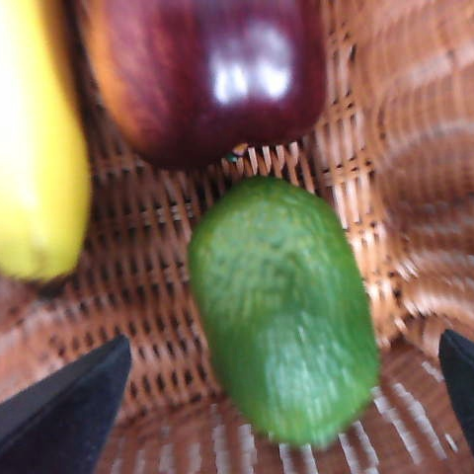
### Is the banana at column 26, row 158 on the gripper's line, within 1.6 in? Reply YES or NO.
NO

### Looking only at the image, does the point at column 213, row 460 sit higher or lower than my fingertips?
The point at column 213, row 460 is lower in the image.

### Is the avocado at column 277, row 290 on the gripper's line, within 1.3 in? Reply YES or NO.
YES

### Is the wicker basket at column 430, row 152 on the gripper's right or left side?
To center on the wicker basket at column 430, row 152, the arm must translate right.

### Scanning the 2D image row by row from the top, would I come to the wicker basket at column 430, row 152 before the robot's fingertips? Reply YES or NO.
YES.

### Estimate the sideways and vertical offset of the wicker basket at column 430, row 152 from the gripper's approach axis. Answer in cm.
To line the gripper up with the wicker basket at column 430, row 152 in its own frame, it should move 4.5 cm right and 4.6 cm up.

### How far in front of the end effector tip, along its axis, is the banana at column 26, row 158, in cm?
Along the gripper's pointing direction, the banana at column 26, row 158 lies ahead of the fingertips by 1.8 cm.

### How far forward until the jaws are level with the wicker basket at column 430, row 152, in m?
The forward offset of the wicker basket at column 430, row 152 from the gripper's fingertips along the tool axis is 0.041 m.

